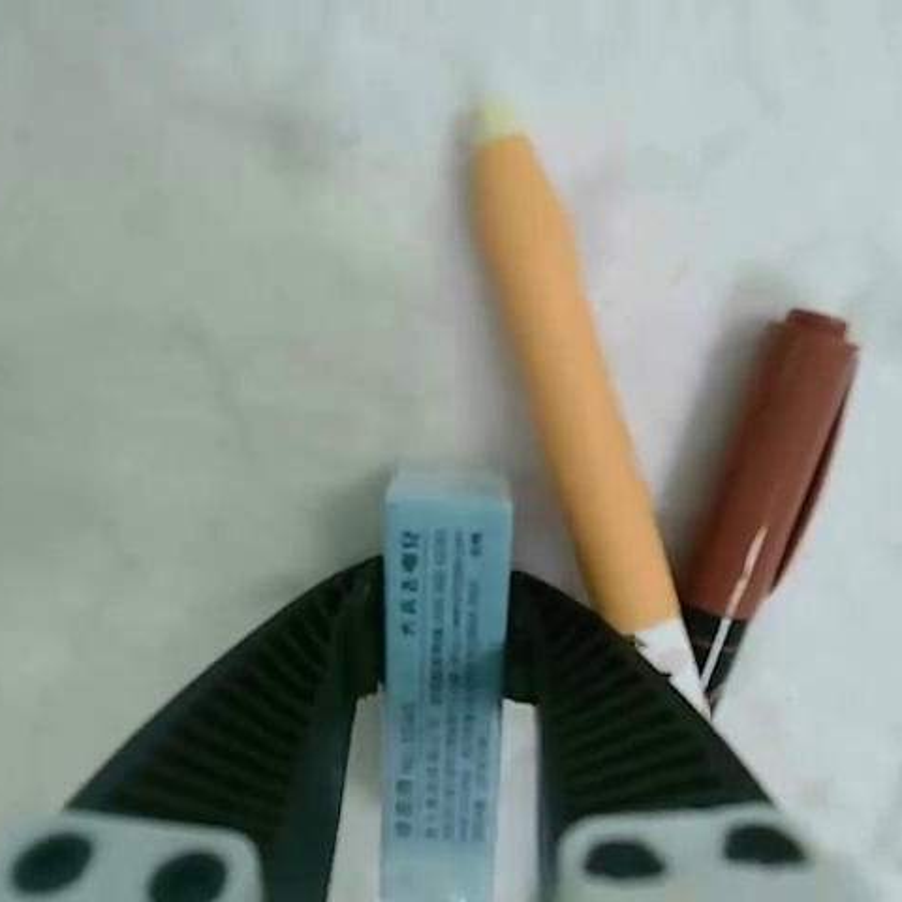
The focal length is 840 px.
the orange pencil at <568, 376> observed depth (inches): 4.9
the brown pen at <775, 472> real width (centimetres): 1.6
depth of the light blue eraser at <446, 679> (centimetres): 12.0
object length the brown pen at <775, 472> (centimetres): 5.7
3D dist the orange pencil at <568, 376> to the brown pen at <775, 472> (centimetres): 3.5
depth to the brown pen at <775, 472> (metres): 0.127
